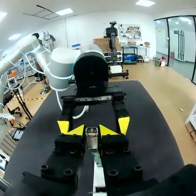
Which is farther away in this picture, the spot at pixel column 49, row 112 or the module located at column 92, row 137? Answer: Looks like the spot at pixel column 49, row 112.
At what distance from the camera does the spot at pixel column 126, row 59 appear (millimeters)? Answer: It's roughly 3336 millimeters from the lens.
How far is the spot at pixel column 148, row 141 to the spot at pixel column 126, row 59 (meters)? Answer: It comes to 3.617 meters.
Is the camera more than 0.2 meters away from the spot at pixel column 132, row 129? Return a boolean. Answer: True
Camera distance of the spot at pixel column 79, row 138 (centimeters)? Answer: The camera is 8.1 centimeters from the spot at pixel column 79, row 138.
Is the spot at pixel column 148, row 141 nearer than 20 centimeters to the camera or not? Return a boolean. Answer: False
